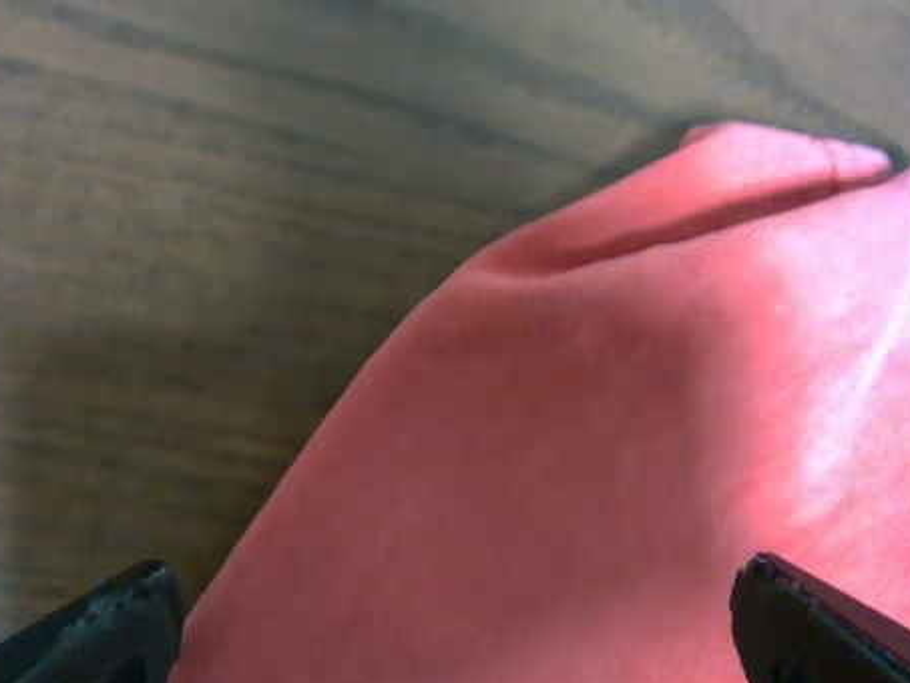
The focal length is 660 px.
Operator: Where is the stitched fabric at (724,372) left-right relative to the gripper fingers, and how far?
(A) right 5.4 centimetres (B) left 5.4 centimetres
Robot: (A)
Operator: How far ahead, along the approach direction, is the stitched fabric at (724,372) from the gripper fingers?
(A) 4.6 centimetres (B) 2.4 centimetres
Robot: (A)
